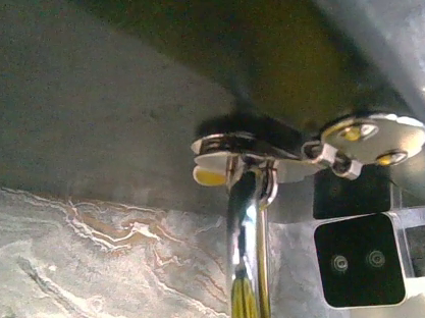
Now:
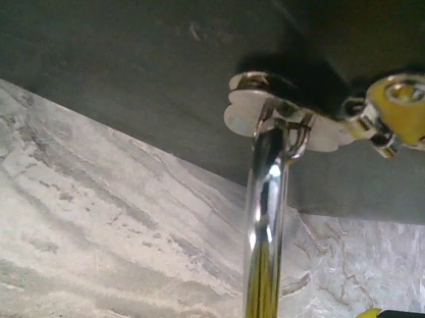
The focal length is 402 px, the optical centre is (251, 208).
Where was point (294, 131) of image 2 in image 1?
moved
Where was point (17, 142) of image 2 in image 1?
out of view
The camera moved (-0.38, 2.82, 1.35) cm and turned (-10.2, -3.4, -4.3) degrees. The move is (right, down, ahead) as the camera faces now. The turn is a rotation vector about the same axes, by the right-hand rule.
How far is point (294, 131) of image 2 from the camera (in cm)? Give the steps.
Match in image 1: it moved, so can't triangulate
Estimated depth ≈ 6.5 cm
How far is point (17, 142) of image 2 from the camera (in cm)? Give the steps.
Match in image 1: out of view, so can't triangulate
Estimated depth ≈ 8.5 cm
